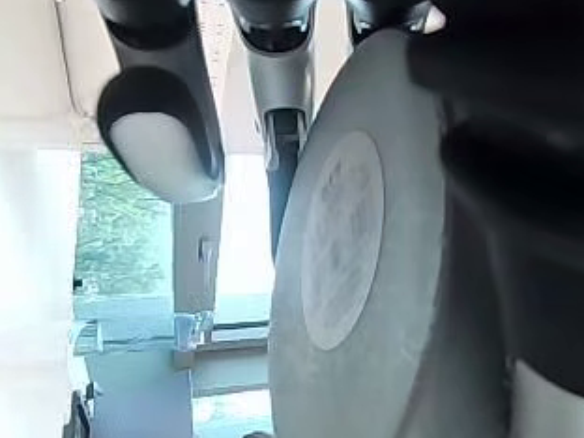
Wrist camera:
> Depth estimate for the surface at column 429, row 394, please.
Close to 7.7 cm.
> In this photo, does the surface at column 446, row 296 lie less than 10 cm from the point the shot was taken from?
Yes
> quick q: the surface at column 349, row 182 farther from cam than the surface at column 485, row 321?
Yes
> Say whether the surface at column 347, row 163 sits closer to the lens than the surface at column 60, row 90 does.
Yes
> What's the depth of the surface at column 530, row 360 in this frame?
I'd say 6.4 cm.
